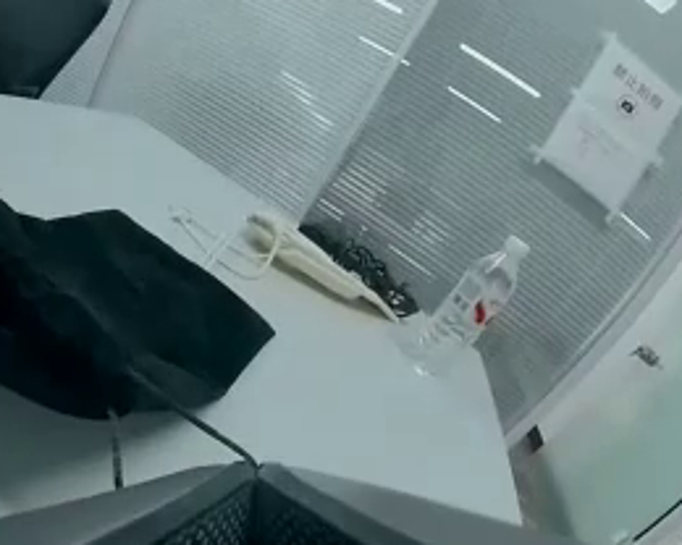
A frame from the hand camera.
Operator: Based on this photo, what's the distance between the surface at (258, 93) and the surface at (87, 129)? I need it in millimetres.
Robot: 806
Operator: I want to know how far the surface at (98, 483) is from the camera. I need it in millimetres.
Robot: 171
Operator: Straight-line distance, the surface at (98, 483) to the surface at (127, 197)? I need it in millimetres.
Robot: 414
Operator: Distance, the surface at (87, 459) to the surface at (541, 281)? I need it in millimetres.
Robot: 1368
